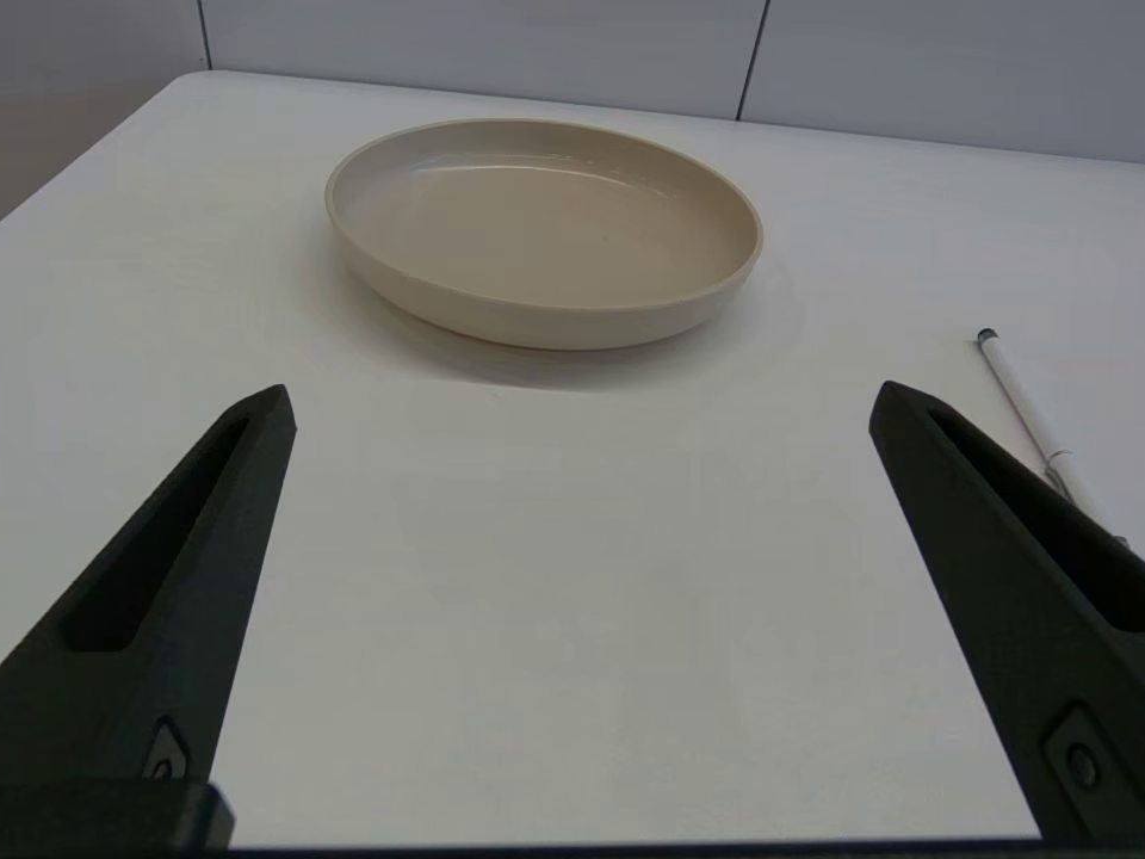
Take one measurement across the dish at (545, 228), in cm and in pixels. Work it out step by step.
Actual size: about 20.4 cm
Edge pixels: (331, 220), (761, 249)
Size in pixels = sqrt((761 - 331)^2 + (249 - 220)^2) = 431 px
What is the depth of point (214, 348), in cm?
31.9
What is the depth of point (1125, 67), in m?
0.561
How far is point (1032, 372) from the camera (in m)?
0.361
